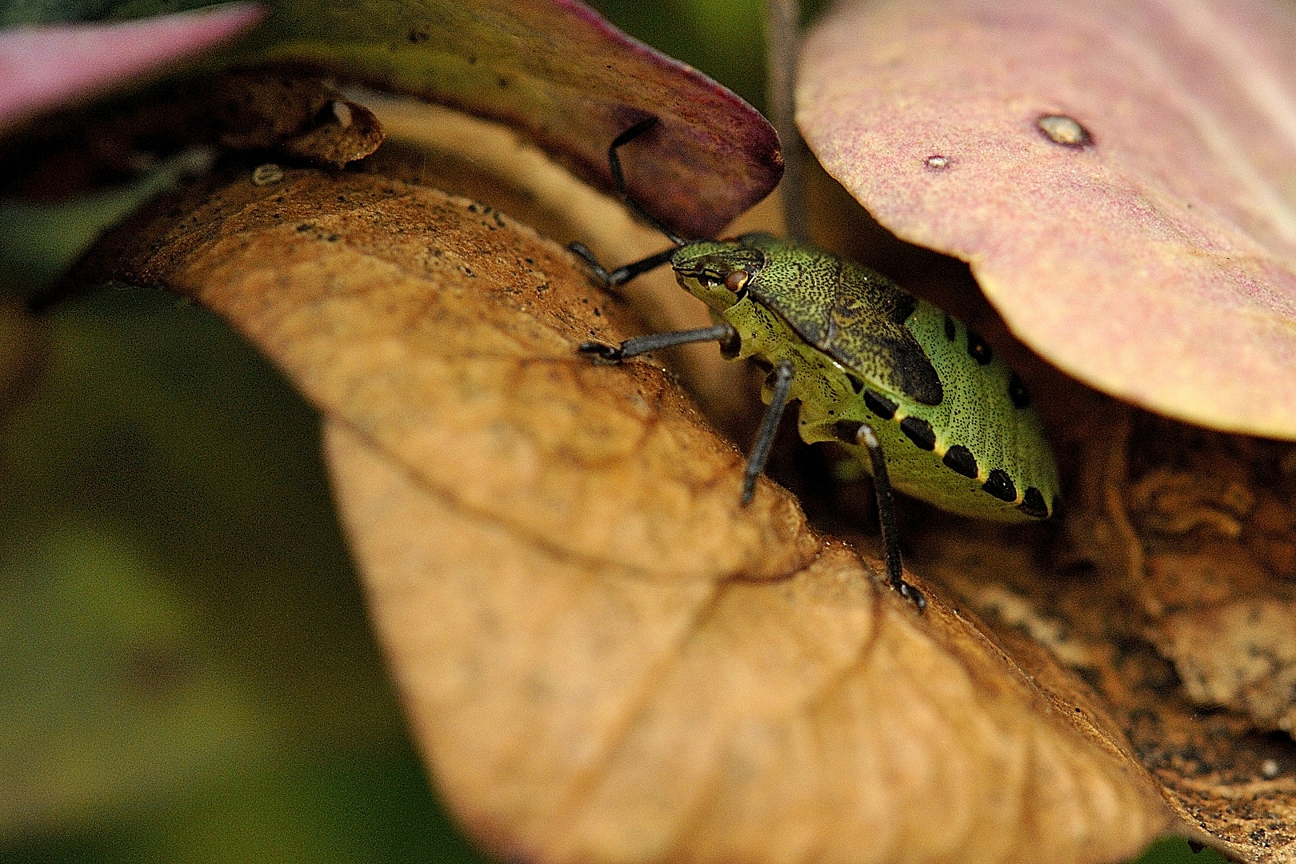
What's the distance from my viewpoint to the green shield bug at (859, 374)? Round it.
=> 3 cm
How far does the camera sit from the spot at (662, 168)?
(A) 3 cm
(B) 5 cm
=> (A)
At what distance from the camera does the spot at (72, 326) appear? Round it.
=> 3 cm
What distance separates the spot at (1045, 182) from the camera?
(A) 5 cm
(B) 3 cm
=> (B)
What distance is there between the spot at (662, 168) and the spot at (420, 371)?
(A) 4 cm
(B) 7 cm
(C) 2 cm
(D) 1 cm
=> (D)
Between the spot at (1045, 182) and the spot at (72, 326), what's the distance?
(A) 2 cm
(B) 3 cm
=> (A)
